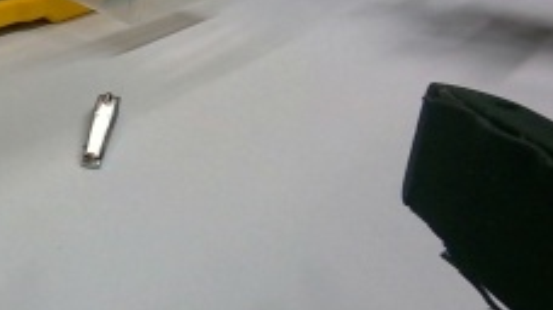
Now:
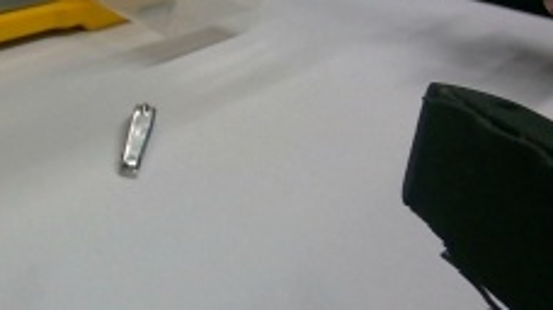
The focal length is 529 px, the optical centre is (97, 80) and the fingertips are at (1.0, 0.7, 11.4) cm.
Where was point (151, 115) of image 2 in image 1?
[115, 104]
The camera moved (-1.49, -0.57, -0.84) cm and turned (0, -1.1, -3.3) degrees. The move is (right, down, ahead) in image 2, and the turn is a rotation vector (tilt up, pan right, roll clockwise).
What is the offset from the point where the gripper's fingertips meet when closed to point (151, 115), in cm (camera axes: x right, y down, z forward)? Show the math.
Same point in image 1: (115, 104)
Lens distortion: small
With the camera's turn undone = (115, 104) rotated by (0, 1.1, 3.3) degrees = (124, 105)
Disparity in x = 124 - 151 = -27 px
Pixels from centre = 124 - 97 = 27 px
Depth = (focal length × move right - pixels from centre × move ahead) / disparity = (529 × (-1.49) - 27 × (-0.84)) / (-27) = (-788.21 - (-22.68)) / (-27) = -765.53 / (-27) = 28.4 cm
Right of the camera = (x - centre x) × depth / focal length = (151 - 97) × 28.4 / 529 = 2.9 cm
Down from the camera = (y - centre y) × depth / focal length = (115 - 80) × 28.4 / 529 = 1.9 cm
Offset = (right, down, depth) - fingertips = (2.9, 1.9, 28.4) - (1.0, 0.7, 11.4) = (1.9, 1.2, 17.0) cm
Between the fingers? no
